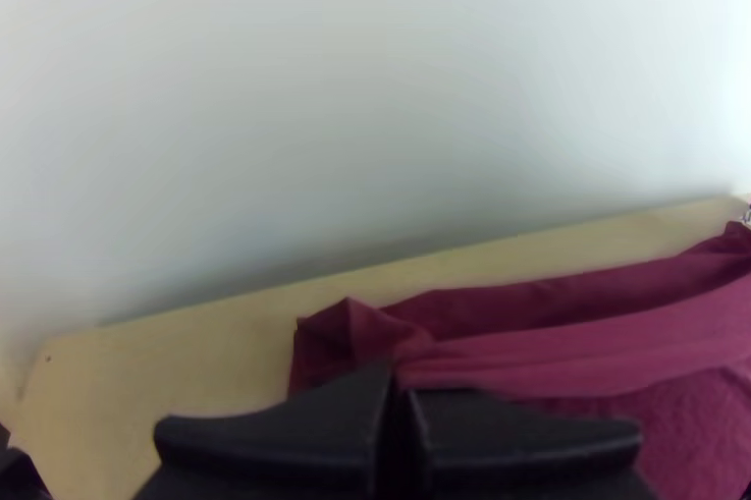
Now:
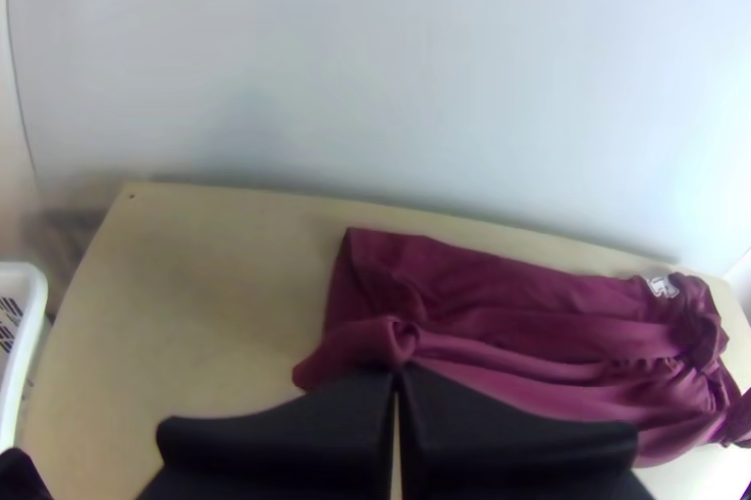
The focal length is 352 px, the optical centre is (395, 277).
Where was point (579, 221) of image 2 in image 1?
[623, 193]
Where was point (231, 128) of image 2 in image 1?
[144, 240]
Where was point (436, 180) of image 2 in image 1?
[428, 211]
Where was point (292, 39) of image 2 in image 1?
[161, 96]
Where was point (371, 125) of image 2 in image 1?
[306, 168]
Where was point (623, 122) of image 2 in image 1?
[619, 40]
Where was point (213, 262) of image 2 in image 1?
[119, 435]
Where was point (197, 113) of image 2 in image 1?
[102, 235]
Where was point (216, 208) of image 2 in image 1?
[125, 351]
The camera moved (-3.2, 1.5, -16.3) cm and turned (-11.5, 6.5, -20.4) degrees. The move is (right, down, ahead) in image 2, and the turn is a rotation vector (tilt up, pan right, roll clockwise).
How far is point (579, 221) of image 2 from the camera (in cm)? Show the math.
Match in image 1: (623, 193)
Lens distortion: too large to triangulate
Estimated depth ~ 59.3 cm
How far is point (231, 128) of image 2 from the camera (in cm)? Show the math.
Match in image 1: (144, 240)
Lens distortion: too large to triangulate
Estimated depth ~ 40.9 cm
